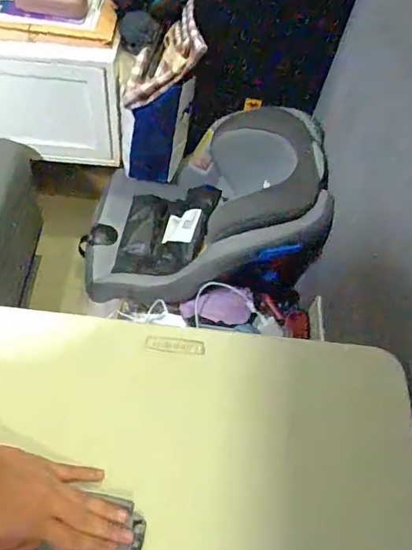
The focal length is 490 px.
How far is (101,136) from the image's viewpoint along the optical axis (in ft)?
4.089

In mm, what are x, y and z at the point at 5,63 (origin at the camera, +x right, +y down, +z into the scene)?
(-470, -497, 1082)

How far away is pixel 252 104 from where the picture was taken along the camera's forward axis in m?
1.232

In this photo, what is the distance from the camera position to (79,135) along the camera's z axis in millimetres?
1256

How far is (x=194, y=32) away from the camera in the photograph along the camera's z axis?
1.040 meters

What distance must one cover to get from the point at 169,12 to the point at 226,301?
0.701m

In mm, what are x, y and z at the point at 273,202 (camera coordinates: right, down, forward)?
(148, -163, 1085)

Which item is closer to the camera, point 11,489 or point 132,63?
point 11,489

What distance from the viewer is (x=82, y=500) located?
1.674ft

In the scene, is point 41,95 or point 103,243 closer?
point 41,95

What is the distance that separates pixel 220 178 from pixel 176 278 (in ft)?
1.079

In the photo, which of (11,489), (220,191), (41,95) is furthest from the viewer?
(220,191)

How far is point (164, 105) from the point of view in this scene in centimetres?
128.7

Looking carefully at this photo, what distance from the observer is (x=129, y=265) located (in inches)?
50.75

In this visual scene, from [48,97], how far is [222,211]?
1.698 ft

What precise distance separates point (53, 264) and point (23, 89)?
0.574 meters

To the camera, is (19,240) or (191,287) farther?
(19,240)

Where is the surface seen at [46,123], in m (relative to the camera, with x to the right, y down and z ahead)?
(-0.418, -0.399, 1.232)

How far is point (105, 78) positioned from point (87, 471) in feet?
2.834

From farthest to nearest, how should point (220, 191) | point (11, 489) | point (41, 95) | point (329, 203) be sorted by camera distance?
point (220, 191) > point (41, 95) > point (329, 203) > point (11, 489)

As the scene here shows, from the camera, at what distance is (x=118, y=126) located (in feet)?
3.915

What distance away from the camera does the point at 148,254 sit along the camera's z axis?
1317 millimetres

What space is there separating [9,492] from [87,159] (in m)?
1.019
